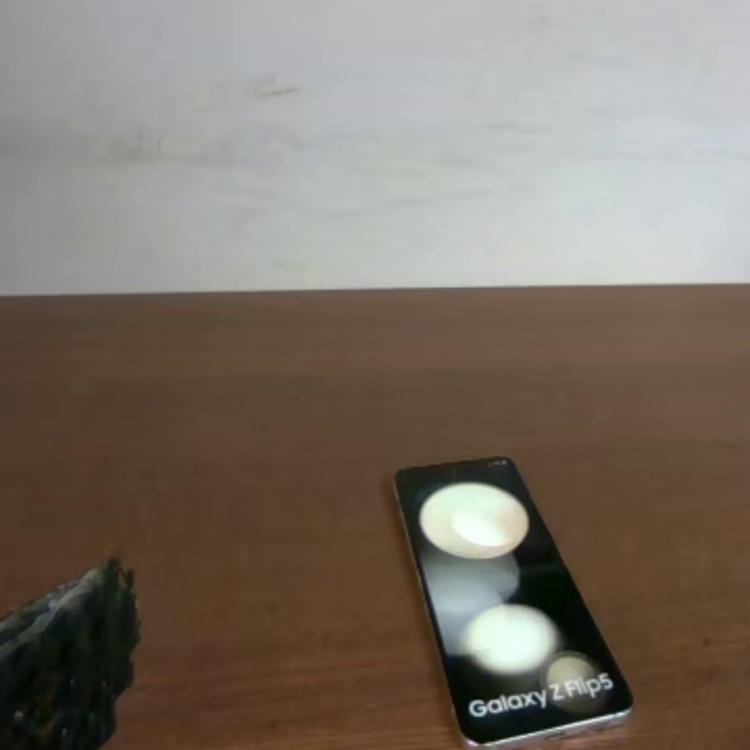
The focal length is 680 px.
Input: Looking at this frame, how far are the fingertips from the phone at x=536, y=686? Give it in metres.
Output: ~0.202 metres
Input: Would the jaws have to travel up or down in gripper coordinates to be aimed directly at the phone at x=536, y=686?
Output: down
